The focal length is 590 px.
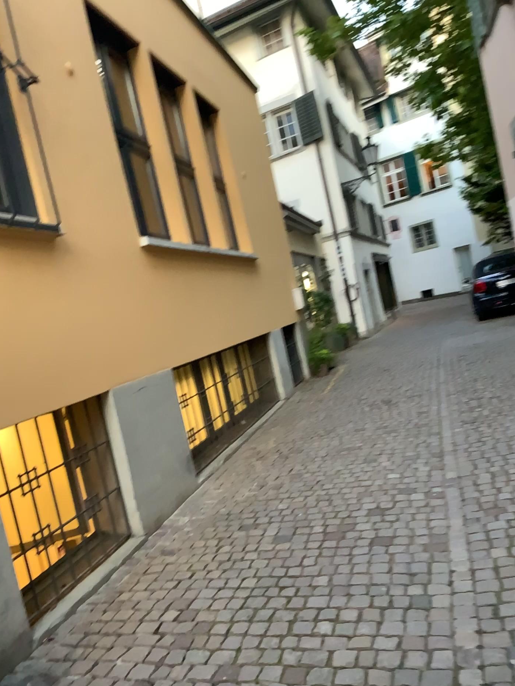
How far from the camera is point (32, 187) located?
359cm

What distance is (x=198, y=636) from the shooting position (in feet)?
8.57

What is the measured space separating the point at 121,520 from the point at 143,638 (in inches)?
53.3

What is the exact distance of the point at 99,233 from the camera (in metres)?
4.24

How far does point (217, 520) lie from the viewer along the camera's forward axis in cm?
403

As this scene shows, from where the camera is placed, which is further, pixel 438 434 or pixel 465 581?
pixel 438 434

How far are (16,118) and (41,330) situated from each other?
4.31 ft

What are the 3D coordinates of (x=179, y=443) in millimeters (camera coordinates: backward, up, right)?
(-4851, -824, -644)

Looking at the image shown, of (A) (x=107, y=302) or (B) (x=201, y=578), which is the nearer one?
(B) (x=201, y=578)

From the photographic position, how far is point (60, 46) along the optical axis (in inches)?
167

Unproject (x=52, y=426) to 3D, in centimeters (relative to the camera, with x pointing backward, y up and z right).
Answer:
(-368, -52, -128)

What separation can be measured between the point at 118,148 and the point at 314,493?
10.3 feet

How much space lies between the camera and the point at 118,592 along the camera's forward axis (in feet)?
10.5

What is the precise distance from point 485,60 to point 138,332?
3115mm

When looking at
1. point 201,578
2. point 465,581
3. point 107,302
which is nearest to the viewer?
point 465,581

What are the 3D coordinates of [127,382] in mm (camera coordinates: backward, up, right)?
(-4205, -283, -932)

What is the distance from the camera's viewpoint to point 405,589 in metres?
2.67

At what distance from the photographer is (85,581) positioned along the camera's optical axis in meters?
3.34

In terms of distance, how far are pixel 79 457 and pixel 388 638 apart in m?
2.26

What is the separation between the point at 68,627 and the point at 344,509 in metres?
1.75

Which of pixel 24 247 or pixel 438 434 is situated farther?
pixel 438 434

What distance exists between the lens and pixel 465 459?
13.7ft

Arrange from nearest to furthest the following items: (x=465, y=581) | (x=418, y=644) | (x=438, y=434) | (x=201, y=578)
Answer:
(x=418, y=644) < (x=465, y=581) < (x=201, y=578) < (x=438, y=434)
